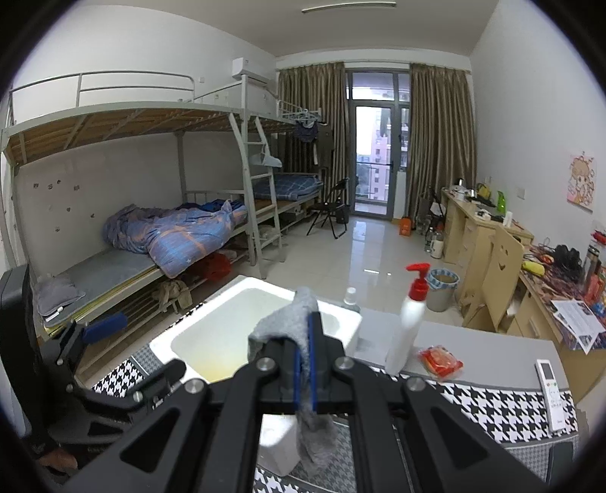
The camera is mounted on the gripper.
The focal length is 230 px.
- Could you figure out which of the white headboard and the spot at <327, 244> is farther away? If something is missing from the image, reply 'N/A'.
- N/A
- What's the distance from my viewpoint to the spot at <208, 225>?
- 1.46 meters.
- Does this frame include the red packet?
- Yes.
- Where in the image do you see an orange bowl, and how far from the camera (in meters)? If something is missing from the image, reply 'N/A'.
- N/A
